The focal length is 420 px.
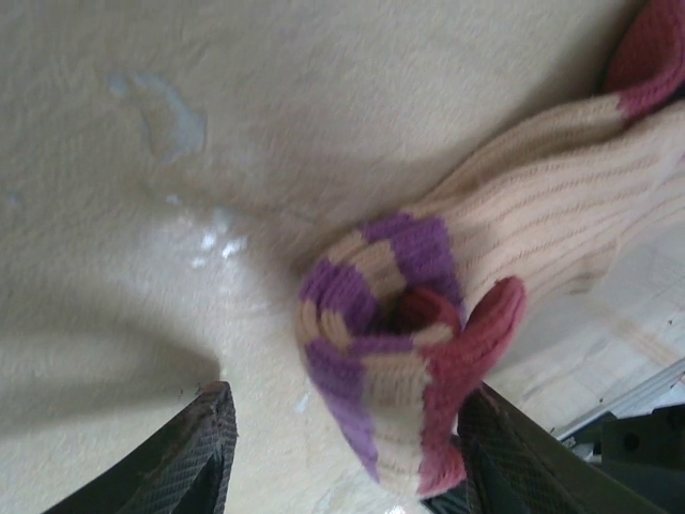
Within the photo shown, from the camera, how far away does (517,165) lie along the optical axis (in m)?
0.10

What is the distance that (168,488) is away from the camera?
0.06 meters

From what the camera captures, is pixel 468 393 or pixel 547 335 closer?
pixel 468 393

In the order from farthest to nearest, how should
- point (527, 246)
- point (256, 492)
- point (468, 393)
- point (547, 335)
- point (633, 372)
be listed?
point (633, 372), point (547, 335), point (256, 492), point (527, 246), point (468, 393)

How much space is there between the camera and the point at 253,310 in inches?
3.54

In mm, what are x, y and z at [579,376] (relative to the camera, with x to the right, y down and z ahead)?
(156, 79, 268)

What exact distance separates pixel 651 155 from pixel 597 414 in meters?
0.37

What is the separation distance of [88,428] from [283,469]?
0.234ft

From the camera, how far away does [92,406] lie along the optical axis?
0.08 metres

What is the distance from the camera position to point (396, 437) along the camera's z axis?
0.08 m

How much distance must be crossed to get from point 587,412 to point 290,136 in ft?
1.29

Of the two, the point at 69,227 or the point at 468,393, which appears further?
the point at 468,393

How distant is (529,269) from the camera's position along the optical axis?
0.12 metres

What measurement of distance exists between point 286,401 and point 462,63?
0.09 meters

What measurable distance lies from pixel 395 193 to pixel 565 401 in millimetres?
272

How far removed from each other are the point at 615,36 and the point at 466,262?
65mm

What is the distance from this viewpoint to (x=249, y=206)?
0.07 meters

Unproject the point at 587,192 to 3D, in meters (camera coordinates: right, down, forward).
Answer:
(0.062, -0.016, 0.104)

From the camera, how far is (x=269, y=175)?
0.240ft

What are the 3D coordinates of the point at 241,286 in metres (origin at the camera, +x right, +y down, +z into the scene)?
(-0.020, 0.006, 0.084)

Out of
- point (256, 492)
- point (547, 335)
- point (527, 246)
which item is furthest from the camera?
point (547, 335)

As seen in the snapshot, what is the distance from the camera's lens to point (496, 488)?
0.248ft

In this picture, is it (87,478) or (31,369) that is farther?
(87,478)
